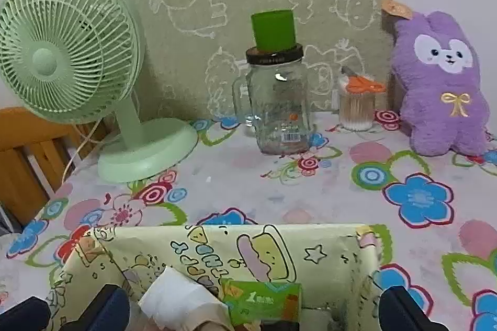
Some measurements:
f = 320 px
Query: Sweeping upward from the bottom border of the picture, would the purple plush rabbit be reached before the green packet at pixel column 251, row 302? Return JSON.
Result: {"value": "no"}
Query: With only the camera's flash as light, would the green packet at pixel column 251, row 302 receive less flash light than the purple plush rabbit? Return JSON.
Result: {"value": "no"}
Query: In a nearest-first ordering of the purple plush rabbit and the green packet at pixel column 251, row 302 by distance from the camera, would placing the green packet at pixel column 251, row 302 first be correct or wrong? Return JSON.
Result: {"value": "correct"}
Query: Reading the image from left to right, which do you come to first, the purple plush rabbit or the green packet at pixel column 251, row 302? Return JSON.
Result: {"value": "the green packet"}
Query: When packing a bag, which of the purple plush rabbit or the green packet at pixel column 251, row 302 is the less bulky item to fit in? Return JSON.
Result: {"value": "the green packet"}
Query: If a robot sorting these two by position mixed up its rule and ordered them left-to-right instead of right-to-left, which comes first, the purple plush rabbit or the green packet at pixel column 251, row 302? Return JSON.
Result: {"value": "the green packet"}
